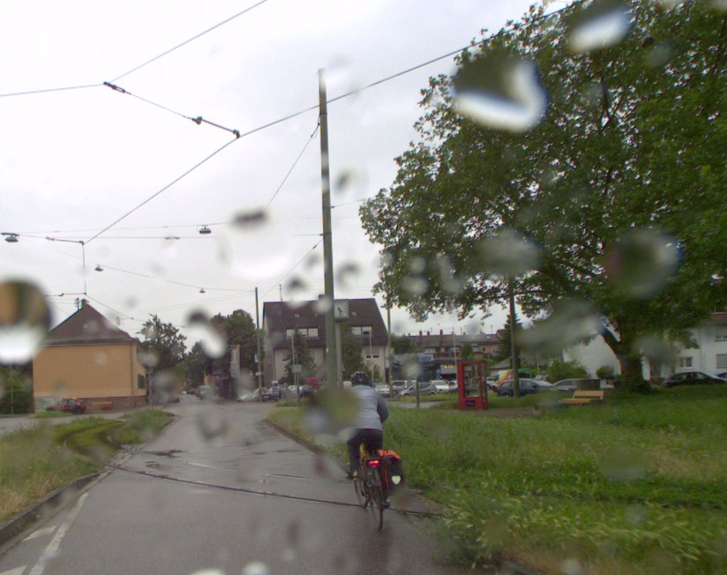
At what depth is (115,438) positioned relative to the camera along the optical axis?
17841 millimetres

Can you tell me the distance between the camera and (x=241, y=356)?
75.2 meters

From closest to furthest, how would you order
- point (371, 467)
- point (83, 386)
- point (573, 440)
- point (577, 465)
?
point (371, 467) → point (577, 465) → point (573, 440) → point (83, 386)

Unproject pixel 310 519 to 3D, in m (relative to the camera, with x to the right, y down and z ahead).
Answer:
(-0.57, 2.45, 6.29)

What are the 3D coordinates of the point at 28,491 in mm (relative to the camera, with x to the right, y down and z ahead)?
(-4316, 2562, 6839)

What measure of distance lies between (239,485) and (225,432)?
1236 cm

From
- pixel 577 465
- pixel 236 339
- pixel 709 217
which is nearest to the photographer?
pixel 577 465

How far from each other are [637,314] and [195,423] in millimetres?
24817

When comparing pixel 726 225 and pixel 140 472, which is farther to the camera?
pixel 726 225

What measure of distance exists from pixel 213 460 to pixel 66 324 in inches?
2051

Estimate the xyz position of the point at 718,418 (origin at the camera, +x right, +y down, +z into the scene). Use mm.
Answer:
(7990, 3164, 16302)

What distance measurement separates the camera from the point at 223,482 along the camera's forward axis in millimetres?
9233

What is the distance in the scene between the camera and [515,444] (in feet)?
34.8

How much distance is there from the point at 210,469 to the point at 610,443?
6.61 m

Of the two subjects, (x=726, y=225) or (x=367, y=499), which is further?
(x=726, y=225)

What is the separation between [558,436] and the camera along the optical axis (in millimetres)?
11022

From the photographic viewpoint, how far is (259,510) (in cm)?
698

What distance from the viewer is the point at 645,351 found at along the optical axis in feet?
11.8

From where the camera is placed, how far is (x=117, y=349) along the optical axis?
184 ft

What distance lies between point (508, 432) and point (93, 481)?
22.4 ft

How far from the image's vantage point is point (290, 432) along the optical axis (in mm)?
18389

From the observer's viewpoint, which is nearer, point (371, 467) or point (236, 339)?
point (371, 467)

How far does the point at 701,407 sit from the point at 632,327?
19298 mm
